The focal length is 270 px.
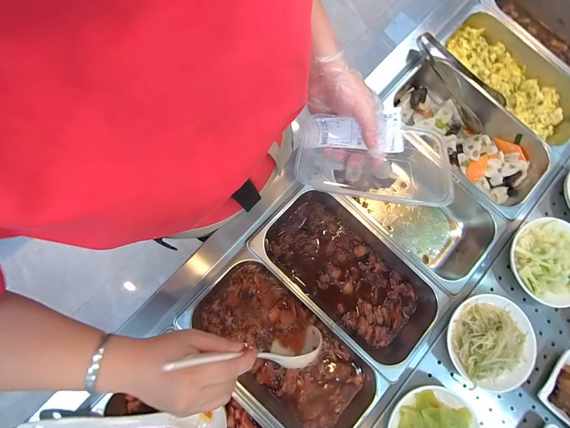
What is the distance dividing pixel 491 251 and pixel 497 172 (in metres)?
0.164

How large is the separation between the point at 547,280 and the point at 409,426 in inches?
12.59

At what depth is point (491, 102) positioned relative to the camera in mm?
522

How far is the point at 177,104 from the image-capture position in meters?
0.185

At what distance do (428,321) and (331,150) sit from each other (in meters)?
0.348

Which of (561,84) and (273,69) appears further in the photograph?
(561,84)

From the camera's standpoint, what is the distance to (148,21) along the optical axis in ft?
0.511

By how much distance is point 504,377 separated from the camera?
429 mm

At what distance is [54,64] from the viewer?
0.463 ft

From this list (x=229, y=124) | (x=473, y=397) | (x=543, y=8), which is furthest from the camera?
(x=543, y=8)

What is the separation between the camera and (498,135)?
55.1 centimetres

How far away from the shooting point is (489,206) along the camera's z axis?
490mm

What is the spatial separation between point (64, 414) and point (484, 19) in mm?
1026

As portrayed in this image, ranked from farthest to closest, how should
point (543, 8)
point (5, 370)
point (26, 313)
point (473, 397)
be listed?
point (543, 8) > point (473, 397) > point (26, 313) > point (5, 370)

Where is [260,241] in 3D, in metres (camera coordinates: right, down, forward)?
(-0.040, 0.045, 0.448)

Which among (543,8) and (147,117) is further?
(543,8)

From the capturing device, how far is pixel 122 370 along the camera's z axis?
0.895 feet

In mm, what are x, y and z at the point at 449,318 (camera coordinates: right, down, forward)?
(270, 172, 446)

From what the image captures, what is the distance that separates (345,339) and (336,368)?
0.069 meters

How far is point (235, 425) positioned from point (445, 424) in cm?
31.8

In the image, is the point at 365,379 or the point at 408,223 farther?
the point at 408,223

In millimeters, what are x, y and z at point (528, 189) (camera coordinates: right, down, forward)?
(468, -48, 521)

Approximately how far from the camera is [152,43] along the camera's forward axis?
0.533 ft
